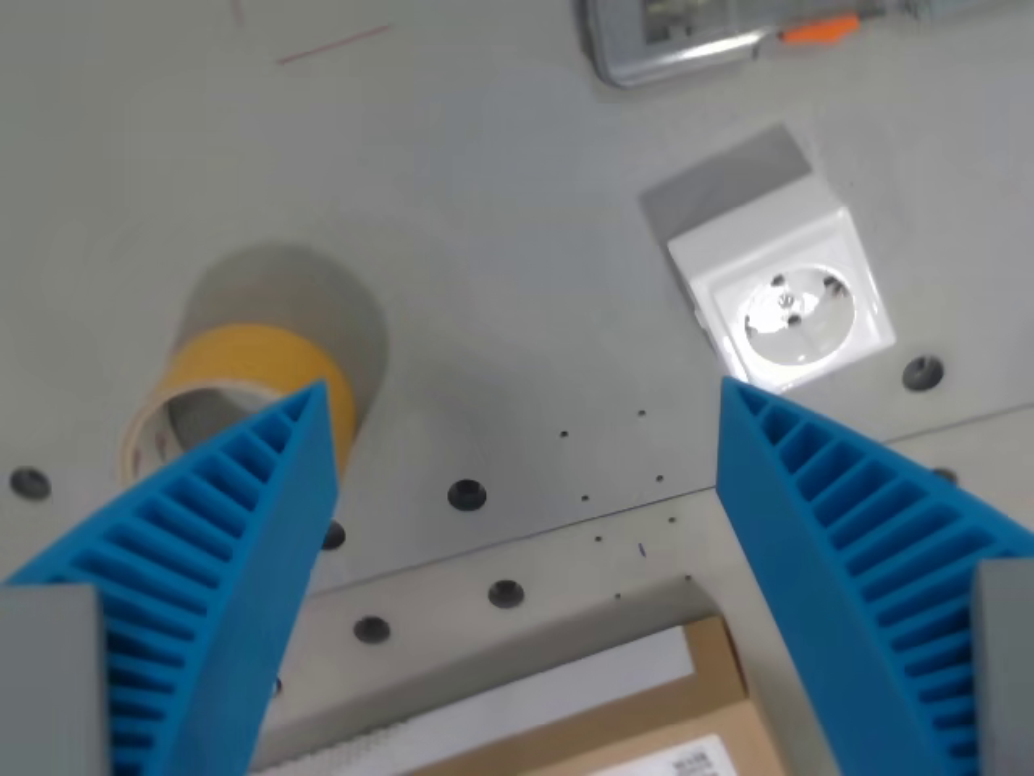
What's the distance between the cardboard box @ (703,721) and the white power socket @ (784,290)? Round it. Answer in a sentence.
The 3D distance between the cardboard box @ (703,721) and the white power socket @ (784,290) comes to 20 cm.
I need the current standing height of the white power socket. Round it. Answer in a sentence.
As it sits, the white power socket is 5 cm tall.
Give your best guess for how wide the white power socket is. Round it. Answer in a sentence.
The breadth of the white power socket is about 6 cm.
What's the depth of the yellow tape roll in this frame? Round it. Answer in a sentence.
The z-distance from the camera to the yellow tape roll is 38 cm.
